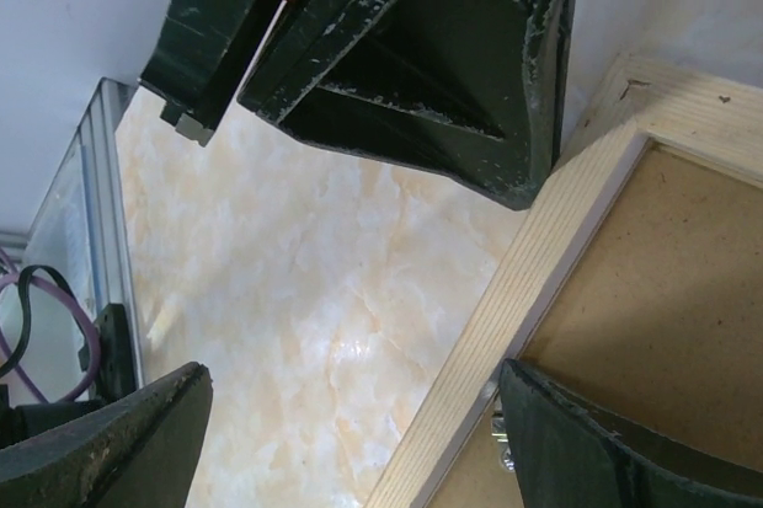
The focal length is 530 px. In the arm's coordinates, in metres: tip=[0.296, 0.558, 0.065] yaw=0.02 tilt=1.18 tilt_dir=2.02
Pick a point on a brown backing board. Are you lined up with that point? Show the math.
Brown backing board: pixel (715, 329)
Where the gripper would land, going straight down: (427, 372)
Gap right in the image ≈ 0.080 m
Gap up in the image ≈ 0.009 m
Image right, in the arm's axes = (cos(yaw), sin(yaw)) = (cos(0.02), sin(0.02)) = (1.000, 0.020)
Image up, in the arm's axes = (-sin(yaw), cos(yaw)) = (-0.020, 1.000)
Move = gap right * image right + gap up * image up = 0.080 * (1.000, 0.020) + 0.009 * (-0.020, 1.000) = (0.080, 0.011) m
Target = tip + move = (0.296, 0.558) + (0.080, 0.011) = (0.376, 0.569) m
Distance to move = sqrt(0.080^2 + 0.011^2) = 0.081 m
Lined up (within 0.02 m)? 0.081 >= 0.02, so no
